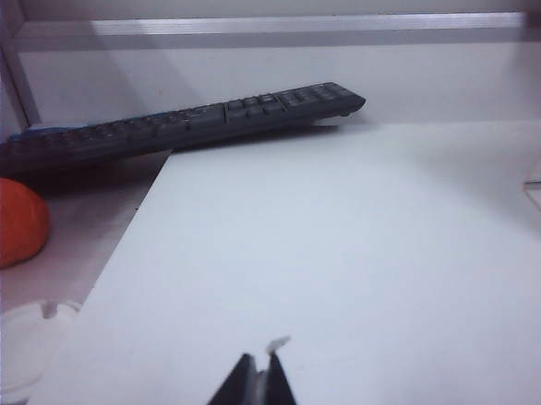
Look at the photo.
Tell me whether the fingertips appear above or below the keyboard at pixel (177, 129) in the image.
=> Below
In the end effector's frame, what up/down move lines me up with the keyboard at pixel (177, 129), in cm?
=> Down by 6.4 cm
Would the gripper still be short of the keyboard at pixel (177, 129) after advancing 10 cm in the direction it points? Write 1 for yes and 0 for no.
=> 1
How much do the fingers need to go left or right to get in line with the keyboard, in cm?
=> Left by 12.2 cm
